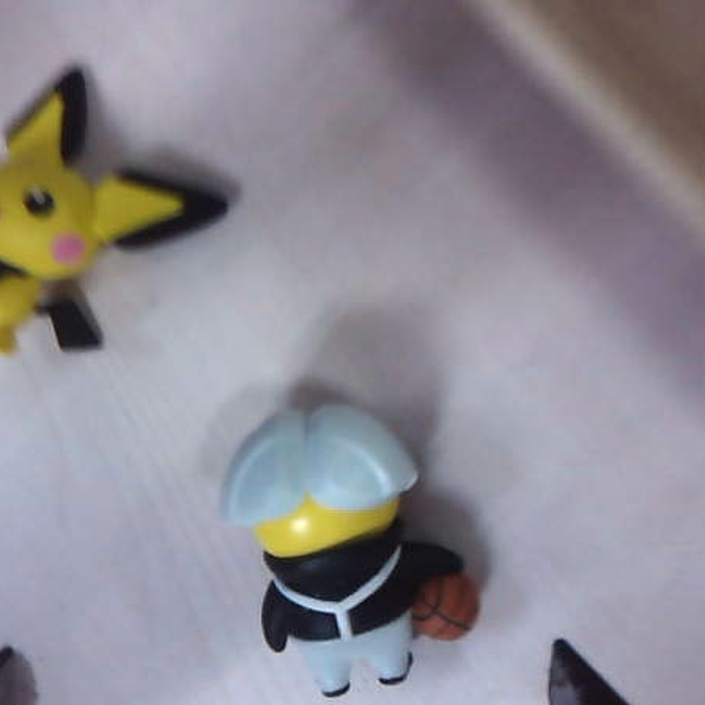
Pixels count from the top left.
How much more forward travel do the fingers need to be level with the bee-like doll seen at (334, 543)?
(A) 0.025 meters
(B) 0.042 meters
B
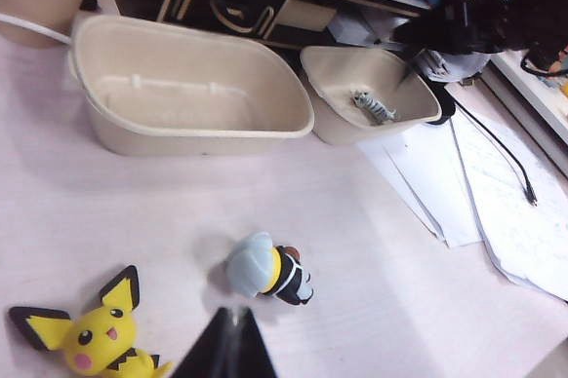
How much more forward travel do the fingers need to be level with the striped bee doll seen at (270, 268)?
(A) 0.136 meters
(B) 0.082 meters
A
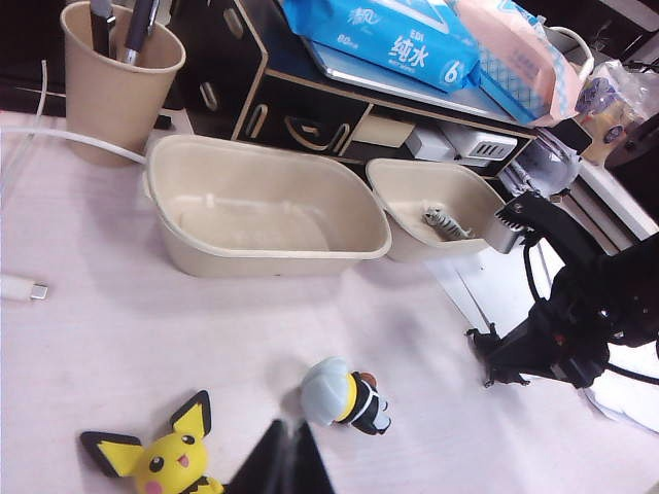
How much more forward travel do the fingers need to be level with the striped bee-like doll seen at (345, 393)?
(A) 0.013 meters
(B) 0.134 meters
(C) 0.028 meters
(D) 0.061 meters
B
